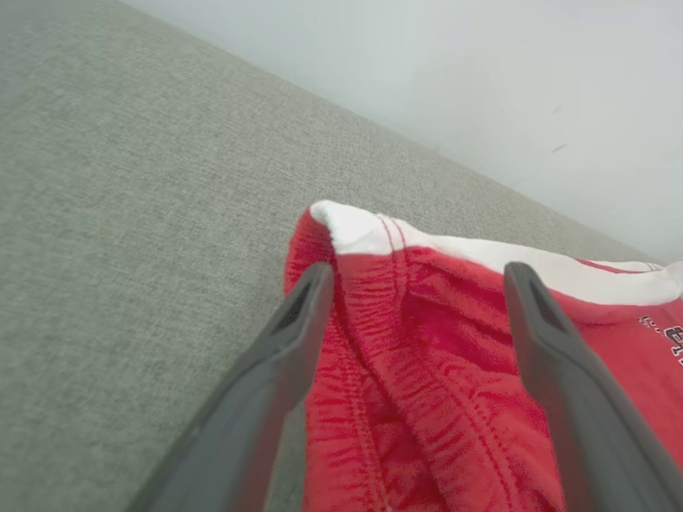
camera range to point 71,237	14.8 centimetres
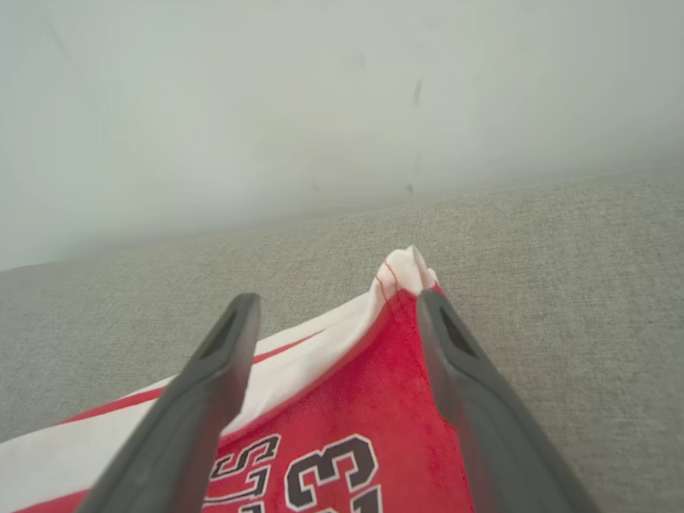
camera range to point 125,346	23.5 centimetres
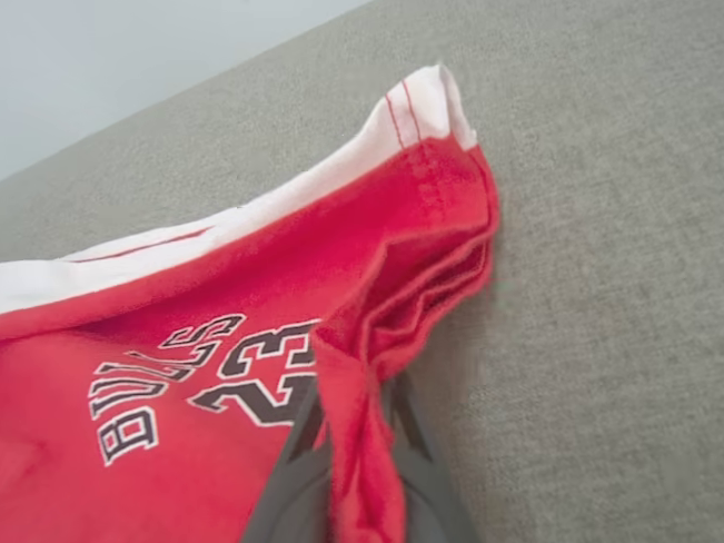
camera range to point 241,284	18.0 centimetres
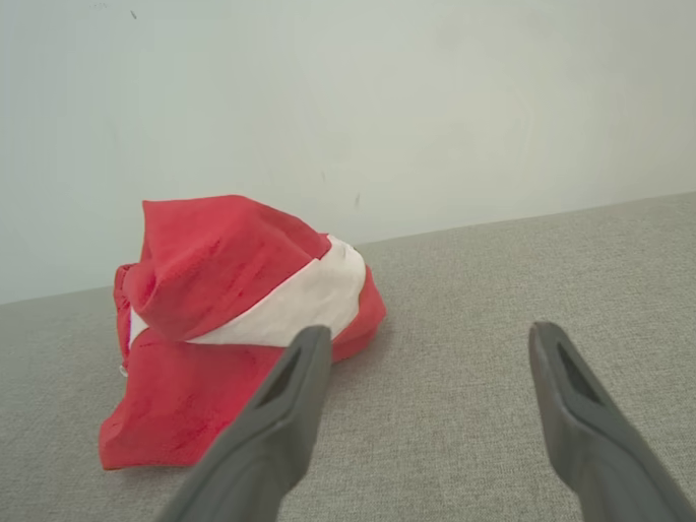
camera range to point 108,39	65.2 centimetres
